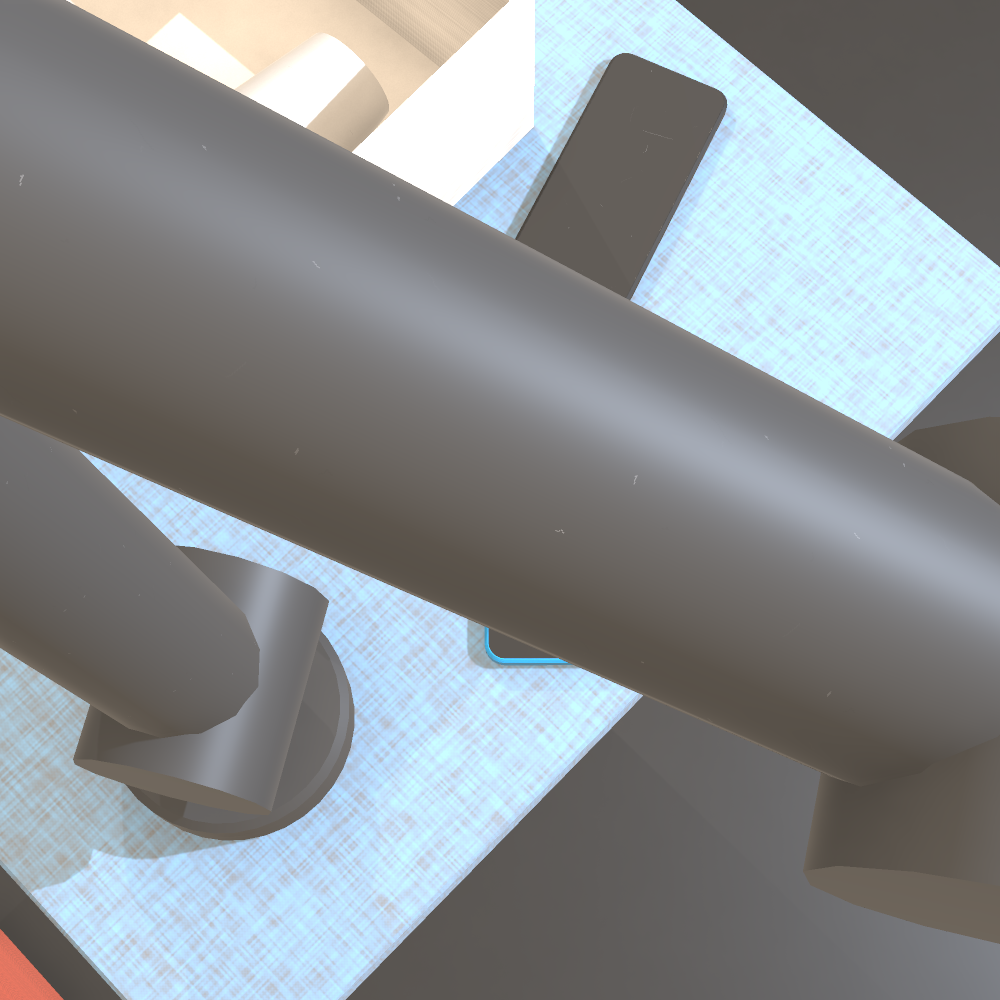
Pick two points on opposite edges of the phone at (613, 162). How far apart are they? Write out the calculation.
Actual span ~ 6.9 cm
Edge pixels: (569, 139), (681, 198)
Span in pixels = sqrt((681 - 569)**2 + (198 - 139)**2) = 127 px
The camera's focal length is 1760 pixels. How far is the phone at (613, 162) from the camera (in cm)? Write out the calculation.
Distance = focal length * actual span / span in pixels = 1760 * 6.9 / 127 = 95.6 cm
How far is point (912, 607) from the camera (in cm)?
32.7
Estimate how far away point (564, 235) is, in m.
0.932
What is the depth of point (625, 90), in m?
0.958
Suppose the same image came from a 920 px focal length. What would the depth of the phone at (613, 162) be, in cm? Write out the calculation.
Distance = focal length * actual span / span in pixels = 920 * 6.9 / 127 = 50.0 cm
